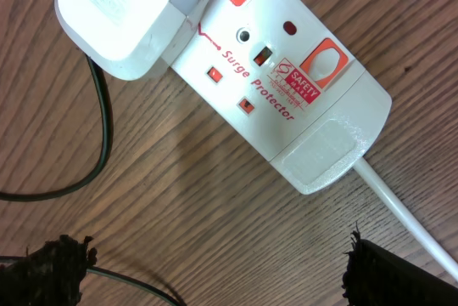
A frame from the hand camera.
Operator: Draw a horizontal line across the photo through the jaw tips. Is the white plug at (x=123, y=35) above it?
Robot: Yes.
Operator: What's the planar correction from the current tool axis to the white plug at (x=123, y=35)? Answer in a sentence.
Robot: Go 37 mm left and 68 mm up.
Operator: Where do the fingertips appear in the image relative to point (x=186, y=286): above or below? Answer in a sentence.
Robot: The fingertips appear above point (x=186, y=286) in the image.
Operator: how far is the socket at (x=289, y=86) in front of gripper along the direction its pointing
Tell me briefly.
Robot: Still 61 mm.
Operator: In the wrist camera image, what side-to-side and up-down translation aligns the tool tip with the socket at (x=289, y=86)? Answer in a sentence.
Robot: Move 34 mm right and 45 mm up.
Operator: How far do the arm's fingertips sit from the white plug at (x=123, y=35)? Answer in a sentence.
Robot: It measures 88 mm.
